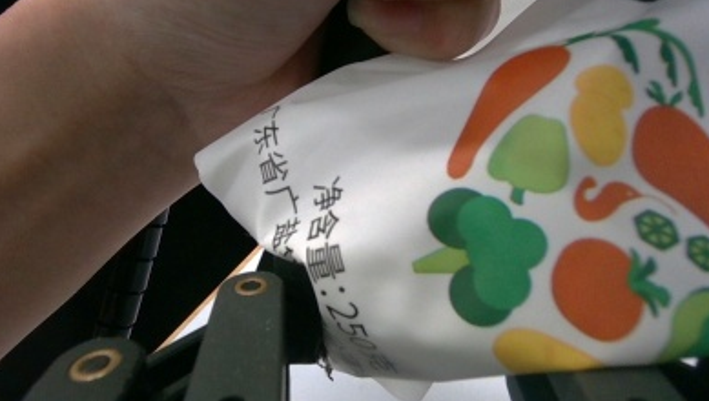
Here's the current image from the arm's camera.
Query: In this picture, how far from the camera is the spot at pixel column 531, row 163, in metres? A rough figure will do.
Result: 0.07
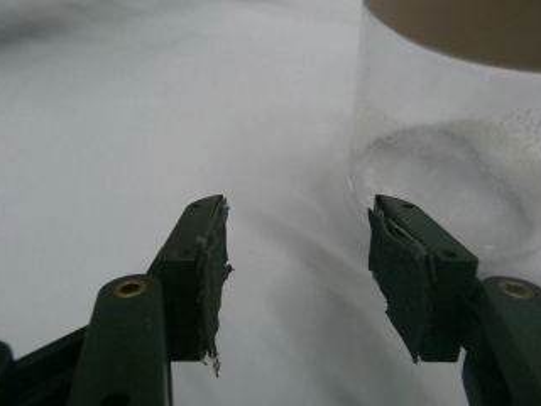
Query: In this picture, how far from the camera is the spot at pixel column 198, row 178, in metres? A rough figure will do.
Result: 0.17
